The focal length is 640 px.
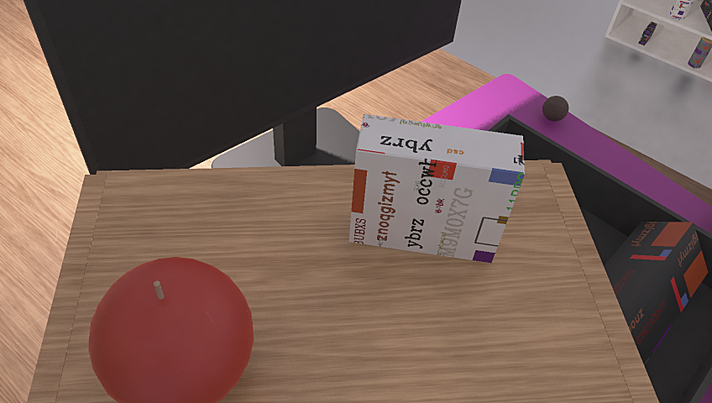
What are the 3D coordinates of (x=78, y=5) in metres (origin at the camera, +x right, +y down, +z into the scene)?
(-0.236, -0.167, 0.542)

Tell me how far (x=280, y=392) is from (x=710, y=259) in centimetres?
67.6

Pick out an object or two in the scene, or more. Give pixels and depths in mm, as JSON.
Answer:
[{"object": "box", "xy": [434, 187], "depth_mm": 328}, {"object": "ball", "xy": [555, 108], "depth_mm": 983}, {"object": "monitor", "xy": [225, 75], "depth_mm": 700}]

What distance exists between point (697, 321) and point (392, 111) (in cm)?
51.5

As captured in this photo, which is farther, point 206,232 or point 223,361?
point 206,232

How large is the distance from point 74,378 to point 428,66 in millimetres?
877

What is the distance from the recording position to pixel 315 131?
34.95 inches

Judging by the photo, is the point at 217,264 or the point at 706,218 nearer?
the point at 217,264

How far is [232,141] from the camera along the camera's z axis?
2.548 feet

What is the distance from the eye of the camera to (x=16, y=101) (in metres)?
0.974

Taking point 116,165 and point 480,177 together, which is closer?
point 480,177

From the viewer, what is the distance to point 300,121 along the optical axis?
852mm

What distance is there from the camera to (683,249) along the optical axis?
29.24 inches

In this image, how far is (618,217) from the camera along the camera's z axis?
85.6 cm

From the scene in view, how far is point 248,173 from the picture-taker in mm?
405

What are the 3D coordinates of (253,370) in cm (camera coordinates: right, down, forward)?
(-5.1, 8.4, 31.9)

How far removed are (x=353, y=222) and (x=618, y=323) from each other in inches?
6.10

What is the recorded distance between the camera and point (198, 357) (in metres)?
0.262
